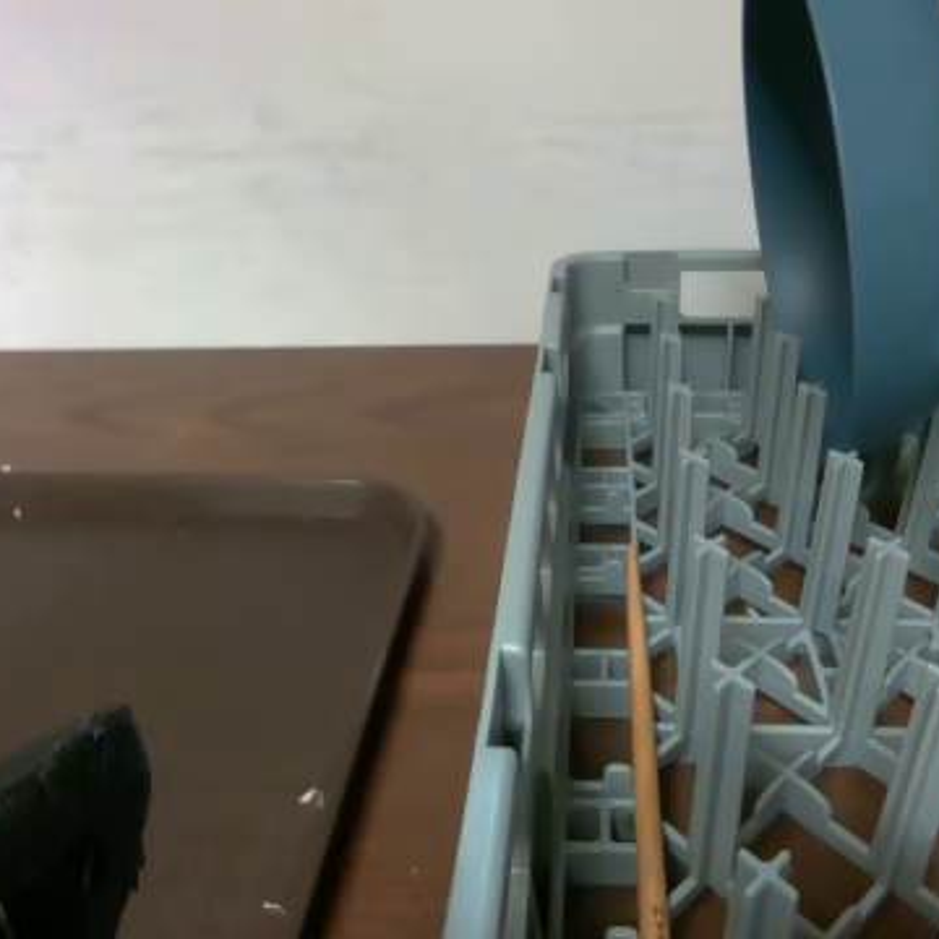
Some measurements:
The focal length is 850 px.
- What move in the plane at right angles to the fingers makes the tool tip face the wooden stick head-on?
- right 3.0 cm, down 12.9 cm
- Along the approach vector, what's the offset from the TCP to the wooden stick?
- about 11.7 cm
